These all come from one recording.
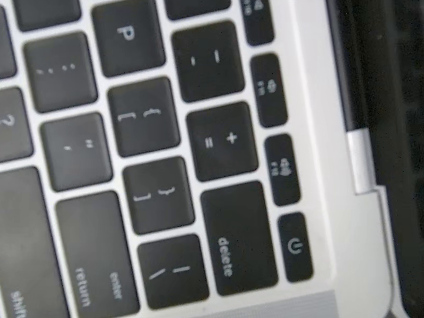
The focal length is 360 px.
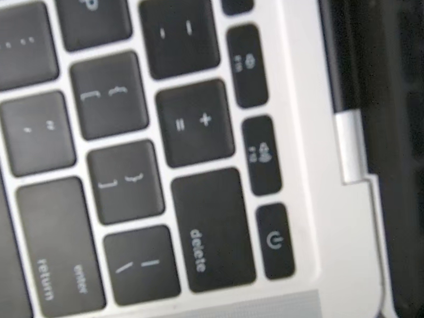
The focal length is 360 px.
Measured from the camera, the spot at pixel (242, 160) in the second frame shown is eighty-four millimetres away.
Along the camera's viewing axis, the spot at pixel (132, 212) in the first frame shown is ninety-two millimetres out.
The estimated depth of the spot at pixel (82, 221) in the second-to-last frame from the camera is ninety-two millimetres.
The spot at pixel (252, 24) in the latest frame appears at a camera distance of eighty-two millimetres.
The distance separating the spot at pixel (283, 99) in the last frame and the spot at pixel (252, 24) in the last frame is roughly seventeen millimetres.
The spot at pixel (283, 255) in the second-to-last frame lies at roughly ninety-three millimetres from the camera.
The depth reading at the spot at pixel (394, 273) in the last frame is seventy-five millimetres.
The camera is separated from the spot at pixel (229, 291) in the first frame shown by ninety-three millimetres.
